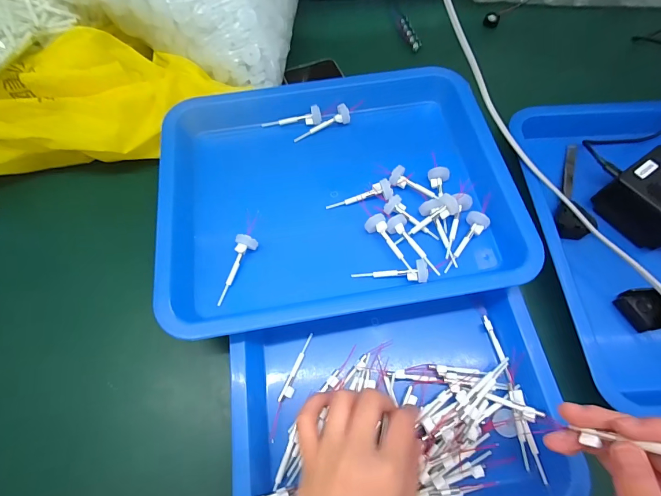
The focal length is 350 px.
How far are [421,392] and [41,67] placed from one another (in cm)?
50.2

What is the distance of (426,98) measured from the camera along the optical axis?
38.8 cm

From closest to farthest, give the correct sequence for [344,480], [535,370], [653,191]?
[344,480] → [535,370] → [653,191]

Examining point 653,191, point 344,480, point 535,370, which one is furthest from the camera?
point 653,191

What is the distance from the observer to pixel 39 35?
37.1 cm

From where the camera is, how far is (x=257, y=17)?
400mm

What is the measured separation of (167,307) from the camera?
0.28 meters

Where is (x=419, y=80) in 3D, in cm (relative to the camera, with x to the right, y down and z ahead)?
(9.9, -18.8, 38.9)

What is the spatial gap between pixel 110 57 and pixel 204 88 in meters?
0.10

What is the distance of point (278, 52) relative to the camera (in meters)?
0.42

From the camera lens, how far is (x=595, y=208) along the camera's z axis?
38.0 centimetres

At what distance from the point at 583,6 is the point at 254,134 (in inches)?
21.35

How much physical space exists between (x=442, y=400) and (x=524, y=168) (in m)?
0.25

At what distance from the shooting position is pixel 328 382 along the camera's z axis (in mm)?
307

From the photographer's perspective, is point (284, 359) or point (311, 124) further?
point (311, 124)

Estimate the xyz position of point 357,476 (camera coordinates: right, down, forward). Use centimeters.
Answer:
(1.6, 13.3, 20.2)

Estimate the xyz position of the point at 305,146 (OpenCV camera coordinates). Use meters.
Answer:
(-0.027, -0.112, 0.384)

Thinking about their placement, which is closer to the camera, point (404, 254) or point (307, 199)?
point (404, 254)

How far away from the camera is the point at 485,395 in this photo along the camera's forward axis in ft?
0.97

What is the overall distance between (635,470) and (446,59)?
477 millimetres

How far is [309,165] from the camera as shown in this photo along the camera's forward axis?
377 mm

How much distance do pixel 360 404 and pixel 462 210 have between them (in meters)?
0.20

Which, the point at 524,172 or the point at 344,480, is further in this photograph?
the point at 524,172
